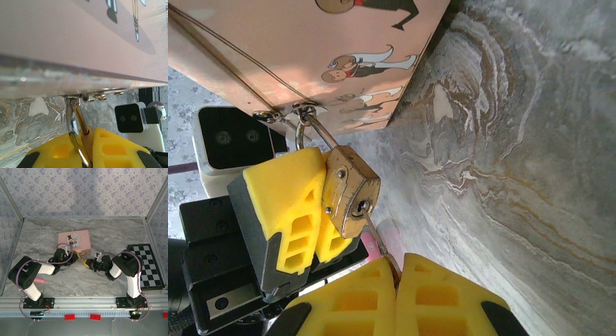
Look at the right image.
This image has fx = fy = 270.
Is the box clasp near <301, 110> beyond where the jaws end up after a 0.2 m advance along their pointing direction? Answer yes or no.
No.

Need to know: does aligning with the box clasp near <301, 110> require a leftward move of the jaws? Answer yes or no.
Yes.

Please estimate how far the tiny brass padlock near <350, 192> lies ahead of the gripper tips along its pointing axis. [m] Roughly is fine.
Around 0.02 m.

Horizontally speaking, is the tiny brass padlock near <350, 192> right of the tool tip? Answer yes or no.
No.

